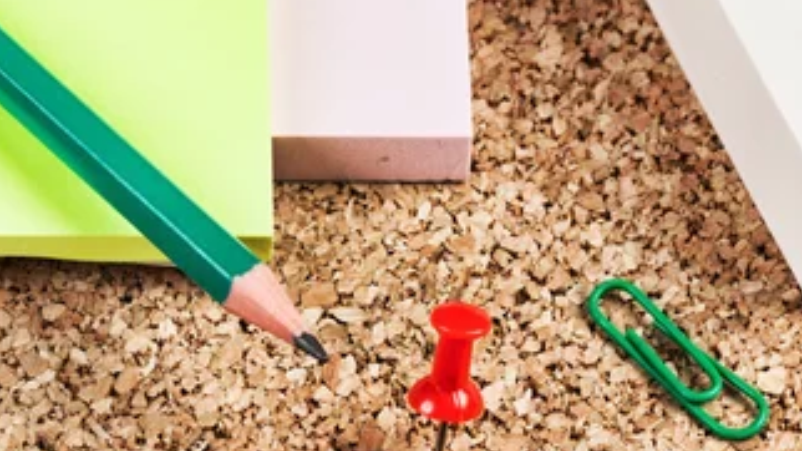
**What is the real-world size of the green paper clip at its longest?**
around 2.6 centimeters

**How far from the red push pin seen at (452, 372) is the green paper clip seen at (666, 372)?**
around 3.0 centimeters

**To pick up the green paper clip, how wide is it across?**
around 0.6 centimeters

